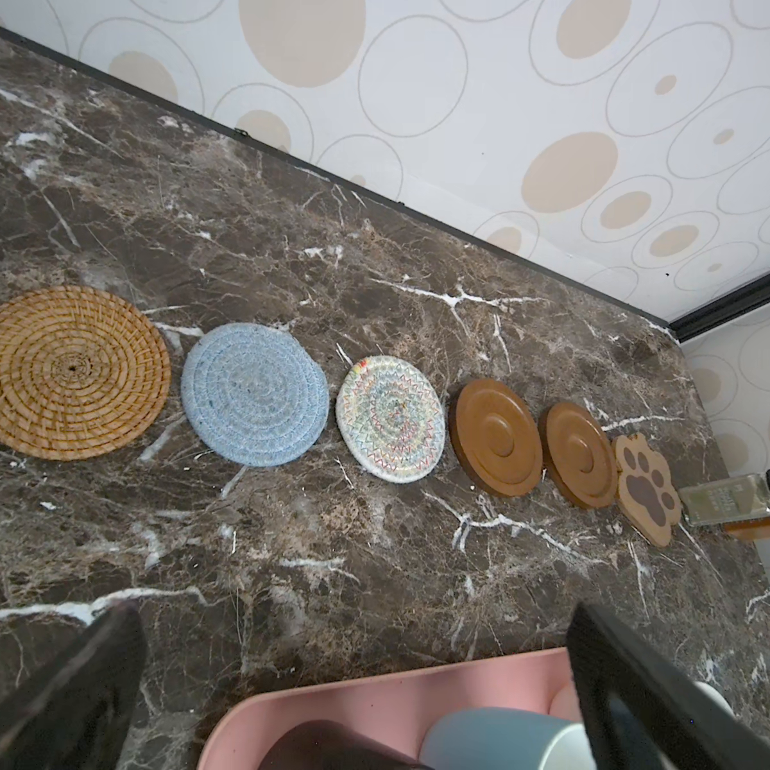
To grab the wooden disc seen at (493, 431), do I steer left or right? Use a full sentence. To grasp the wooden disc seen at (493, 431), the jaws have to slide right.
What is the remaining forward travel for the fingers to reach the wooden disc seen at (493, 431)? Round it. Use a full sentence. To be level with the wooden disc seen at (493, 431), the gripper must still advance 11 inches.
Estimate how far the blue-grey woven round coaster seen at (254, 386) sits to the left or right of the gripper tips. Round it. Use a full sentence. In the left-right direction, the blue-grey woven round coaster seen at (254, 386) is displaced from the claw by 3 inches left.
What lateral offset separates the cup seen at (480, 739) from the gripper's fingertips? Round it. Use a full sentence. To line the gripper up with the cup seen at (480, 739), it needs to move 3 inches right.
Q: Based on the wrist camera image, which vertical direction must the end effector shift to point directly at the cup seen at (480, 739)? Use a full sentence. For pointing at the cup seen at (480, 739), the required shift in the wrist image is down.
